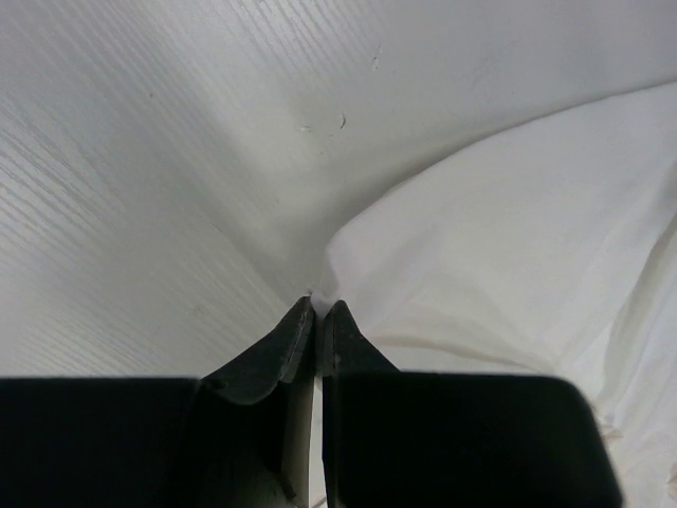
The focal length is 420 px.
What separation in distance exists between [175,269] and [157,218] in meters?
0.024

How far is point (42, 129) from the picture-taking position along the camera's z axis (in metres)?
0.141

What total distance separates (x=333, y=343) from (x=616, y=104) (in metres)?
0.205

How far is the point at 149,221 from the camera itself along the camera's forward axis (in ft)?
0.539

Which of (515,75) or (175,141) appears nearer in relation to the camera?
(175,141)

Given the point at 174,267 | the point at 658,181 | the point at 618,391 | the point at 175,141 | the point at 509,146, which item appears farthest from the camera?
the point at 618,391

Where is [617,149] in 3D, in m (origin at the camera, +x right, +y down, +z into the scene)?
(0.152, -0.059, 0.219)

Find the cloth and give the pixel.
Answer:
(321, 300)

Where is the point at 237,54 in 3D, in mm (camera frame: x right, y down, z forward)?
(-35, -74, 148)

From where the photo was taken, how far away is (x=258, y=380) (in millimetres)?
77

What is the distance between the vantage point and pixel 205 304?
7.37 inches

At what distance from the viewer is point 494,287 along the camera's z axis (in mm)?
232

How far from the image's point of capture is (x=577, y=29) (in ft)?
0.601

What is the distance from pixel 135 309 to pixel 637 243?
0.939 ft

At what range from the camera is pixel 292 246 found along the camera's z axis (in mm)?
187

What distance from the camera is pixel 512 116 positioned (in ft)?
0.629

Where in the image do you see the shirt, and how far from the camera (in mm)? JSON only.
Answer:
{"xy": [508, 233], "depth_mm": 218}

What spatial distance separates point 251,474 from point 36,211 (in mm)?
140

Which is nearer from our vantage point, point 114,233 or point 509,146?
point 114,233
